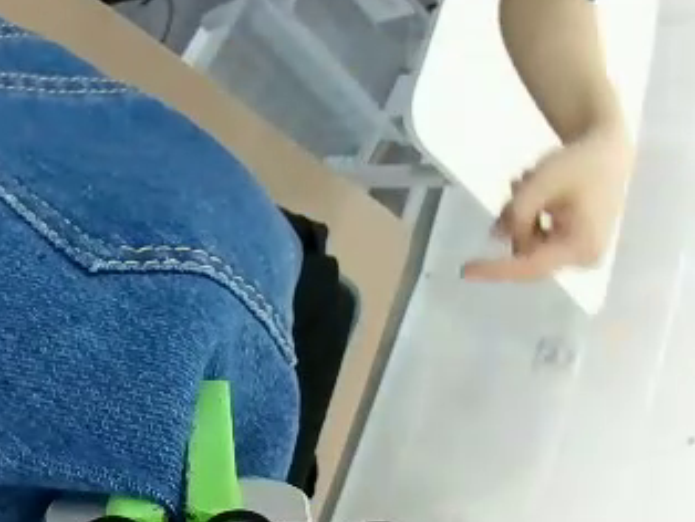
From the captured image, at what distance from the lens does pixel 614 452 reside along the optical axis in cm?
167.5

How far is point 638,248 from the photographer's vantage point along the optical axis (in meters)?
1.854

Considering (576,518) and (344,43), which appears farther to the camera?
(344,43)

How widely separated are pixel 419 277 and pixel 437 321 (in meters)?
0.163

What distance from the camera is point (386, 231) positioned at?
91.1 centimetres

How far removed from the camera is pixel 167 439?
119 mm

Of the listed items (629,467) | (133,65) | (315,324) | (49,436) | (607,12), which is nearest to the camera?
(49,436)

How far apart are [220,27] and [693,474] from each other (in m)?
1.375

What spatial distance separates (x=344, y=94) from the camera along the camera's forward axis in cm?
192.4

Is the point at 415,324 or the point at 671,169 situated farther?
the point at 415,324

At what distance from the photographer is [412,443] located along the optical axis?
80.14 inches

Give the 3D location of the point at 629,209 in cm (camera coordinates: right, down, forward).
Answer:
(70.3, -12.3, 192.2)

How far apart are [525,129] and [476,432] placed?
0.995 m

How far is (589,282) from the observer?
129.0 cm

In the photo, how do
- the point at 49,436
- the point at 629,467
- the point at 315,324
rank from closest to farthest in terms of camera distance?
1. the point at 49,436
2. the point at 315,324
3. the point at 629,467

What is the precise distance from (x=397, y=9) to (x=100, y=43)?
62.56 inches

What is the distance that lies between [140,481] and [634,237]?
191.1 centimetres

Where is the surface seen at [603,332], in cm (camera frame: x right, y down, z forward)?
(60.1, 16.8, 182.6)

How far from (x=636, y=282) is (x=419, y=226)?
0.701m

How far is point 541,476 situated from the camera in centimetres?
176.0

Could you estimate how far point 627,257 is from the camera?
6.123ft

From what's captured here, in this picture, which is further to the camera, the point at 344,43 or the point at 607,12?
the point at 344,43

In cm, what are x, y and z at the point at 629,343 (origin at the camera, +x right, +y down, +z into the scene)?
(64.9, 18.9, 177.0)
